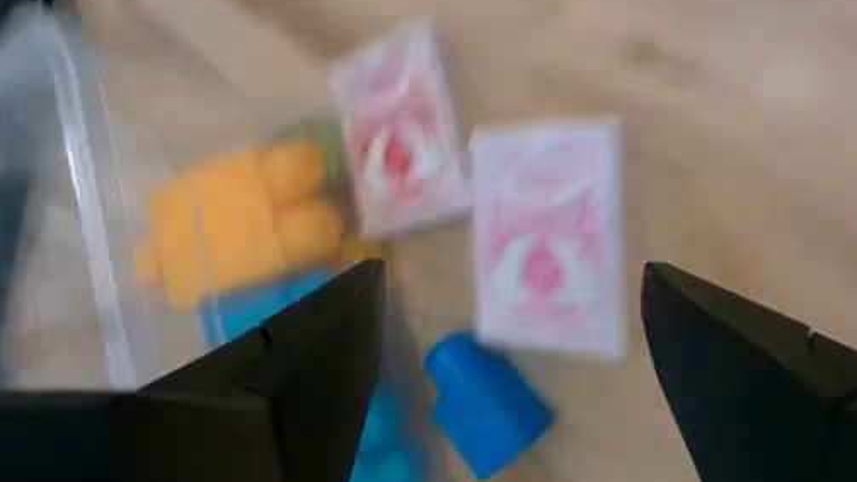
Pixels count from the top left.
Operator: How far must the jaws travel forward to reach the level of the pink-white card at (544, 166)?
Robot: 5 in or so.
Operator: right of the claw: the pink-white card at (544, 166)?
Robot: yes
